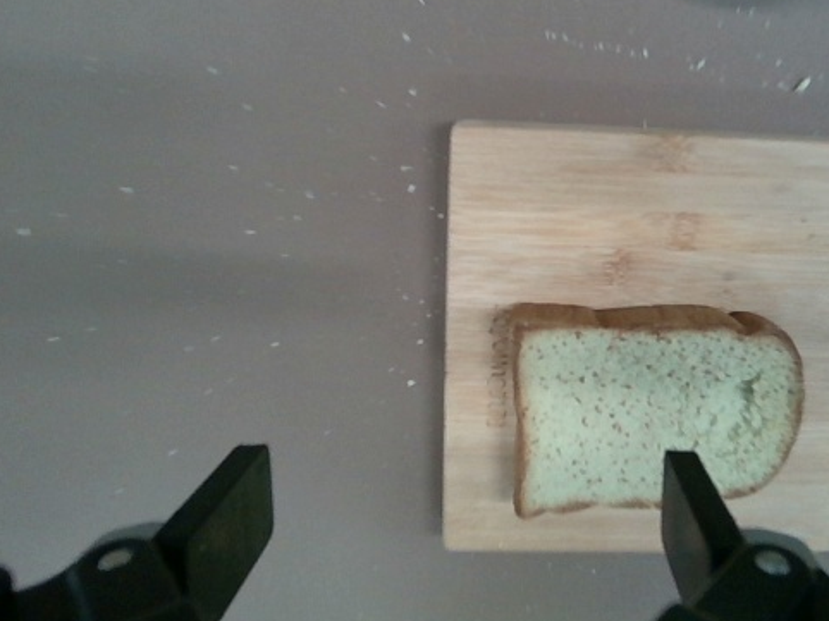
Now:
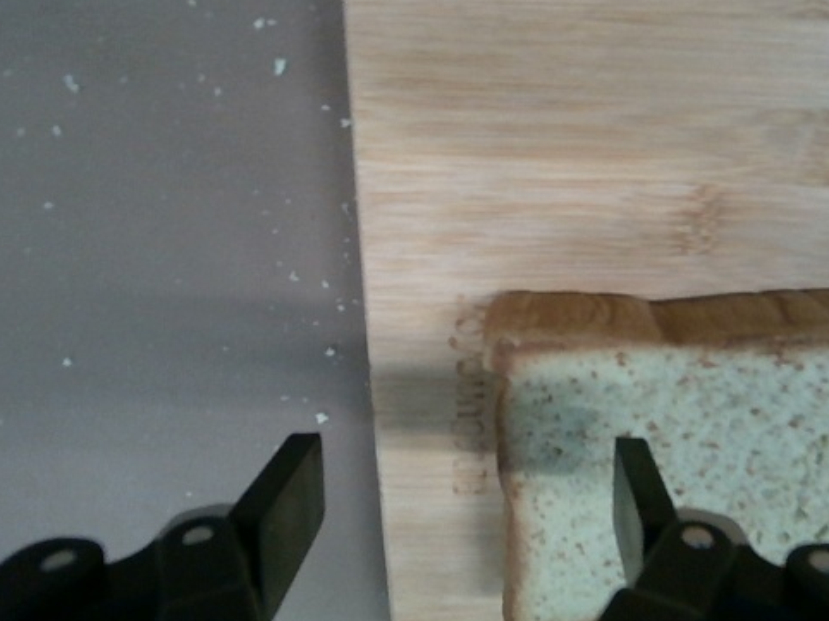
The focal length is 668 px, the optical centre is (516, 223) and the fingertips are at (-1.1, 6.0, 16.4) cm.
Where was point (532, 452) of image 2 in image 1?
[532, 388]
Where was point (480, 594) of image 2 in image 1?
[499, 499]
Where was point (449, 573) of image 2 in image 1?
[481, 483]
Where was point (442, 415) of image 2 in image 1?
[483, 375]
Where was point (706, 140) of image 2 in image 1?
[619, 226]
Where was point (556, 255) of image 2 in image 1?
[545, 284]
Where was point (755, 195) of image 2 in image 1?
[645, 254]
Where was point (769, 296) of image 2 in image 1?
[656, 307]
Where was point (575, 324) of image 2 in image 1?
[554, 317]
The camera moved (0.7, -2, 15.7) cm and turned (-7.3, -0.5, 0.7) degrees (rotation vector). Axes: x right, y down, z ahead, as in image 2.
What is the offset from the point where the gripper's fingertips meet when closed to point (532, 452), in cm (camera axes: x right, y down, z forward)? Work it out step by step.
Match in image 1: (532, 388)
Lens distortion: small
Corrected for the turn = (532, 388) rotated by (7.3, 0.5, -0.7) degrees = (539, 300)
Parallax in y = 300 − 452 = -152 px
Pixels from centre = 300 − 223 = 77 px
Depth = (focal length × move down − pixels from centre × move ahead) / parallax = (668 × (-2) − 77 × 15.7) / (-152) = (-1336 − 1208.9) / (-152) = -2544.9 / (-152) = 16.7 cm
Right of the camera = (x − centre x) × depth / focal length = (532 − 516) × 16.7 / 668 = 0.4 cm
Down from the camera = (y − centre y) × depth / focal length = (452 − 223) × 16.7 / 668 = 5.7 cm
Offset = (right, down, depth) − fingertips = (0.4, 5.7, 16.7) − (-1.1, 6.0, 16.4) = (1.5, -0.3, 0.3) cm
Between the fingers? yes
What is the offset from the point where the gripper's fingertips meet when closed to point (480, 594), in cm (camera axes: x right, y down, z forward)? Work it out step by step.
Match in image 1: (499, 499)
Lens distortion: small
Corrected for the turn = (499, 499) rotated by (7.3, 0.5, -0.7) degrees = (508, 404)
Parallax in y = 404 − 594 = -190 px
Pixels from centre = 404 − 223 = 181 px
Depth = (focal length × move down − pixels from centre × move ahead) / parallax = (668 × (-2) − 181 × 15.7) / (-190) = (-1336 − 2841.7) / (-190) = -4177.7 / (-190) = 22.0 cm
Right of the camera ≈ -1.2 cm
Down from the camera ≈ 12.4 cm
Offset = (right, down, depth) − fingertips = (-1.2, 12.4, 22.0) − (-1.1, 6.0, 16.4) = (-0.1, 6.4, 5.6) cm
Between the fingers? no
